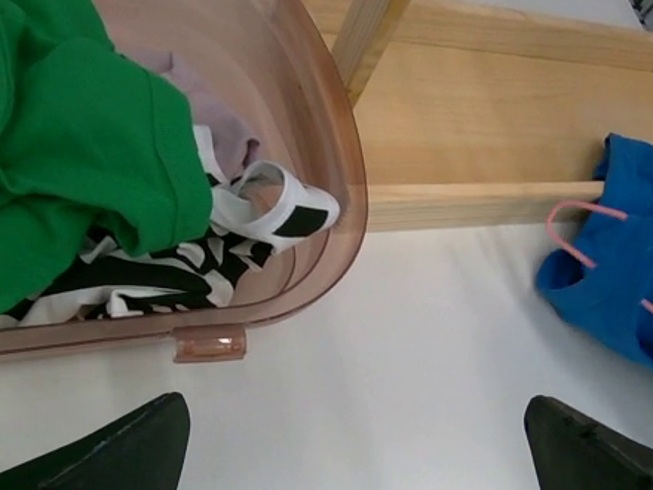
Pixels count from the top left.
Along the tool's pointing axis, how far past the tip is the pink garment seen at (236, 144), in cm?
I'd say 28.4 cm.
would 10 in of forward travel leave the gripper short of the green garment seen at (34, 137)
No.
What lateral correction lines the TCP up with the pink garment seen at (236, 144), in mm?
From here, 94 mm to the left.
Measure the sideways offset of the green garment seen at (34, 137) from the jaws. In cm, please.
Roughly 15.2 cm to the left for the green garment seen at (34, 137).
